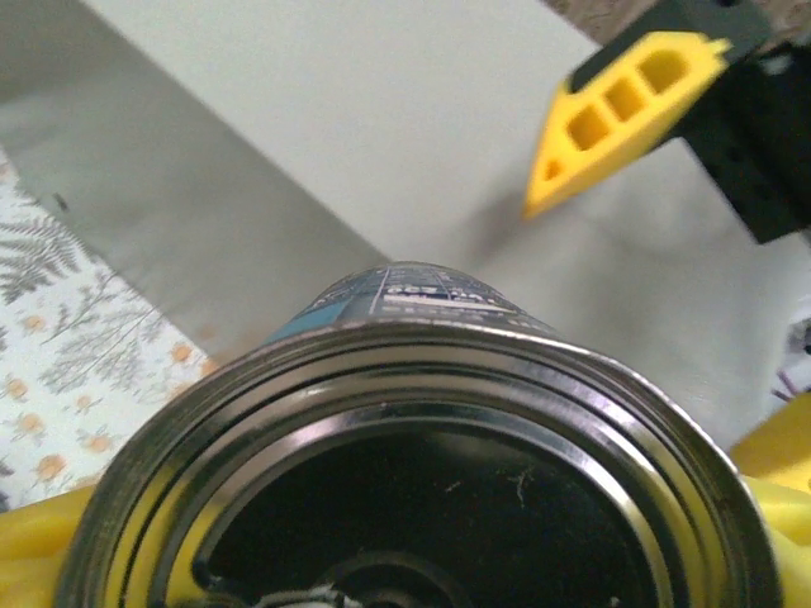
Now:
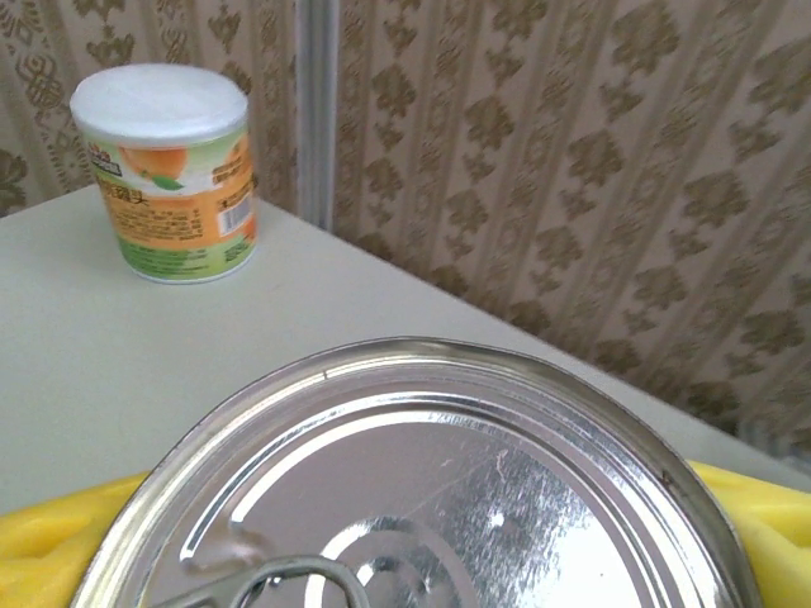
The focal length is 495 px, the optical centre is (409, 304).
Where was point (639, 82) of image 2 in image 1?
out of view
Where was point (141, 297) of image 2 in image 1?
out of view
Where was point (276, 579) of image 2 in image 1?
moved
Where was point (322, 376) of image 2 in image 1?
moved
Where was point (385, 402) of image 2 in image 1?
moved
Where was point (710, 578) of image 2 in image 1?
on the gripper
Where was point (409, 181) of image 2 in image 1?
out of view
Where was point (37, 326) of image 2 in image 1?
out of view
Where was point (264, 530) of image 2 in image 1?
moved
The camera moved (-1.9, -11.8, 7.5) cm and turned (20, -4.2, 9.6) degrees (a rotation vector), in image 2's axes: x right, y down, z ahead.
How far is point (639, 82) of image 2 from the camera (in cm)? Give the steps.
Same point in image 1: out of view, so can't triangulate
Estimated depth ~ 53.1 cm
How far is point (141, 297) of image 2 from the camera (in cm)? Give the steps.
Same point in image 1: out of view, so can't triangulate
Estimated depth ~ 25.3 cm
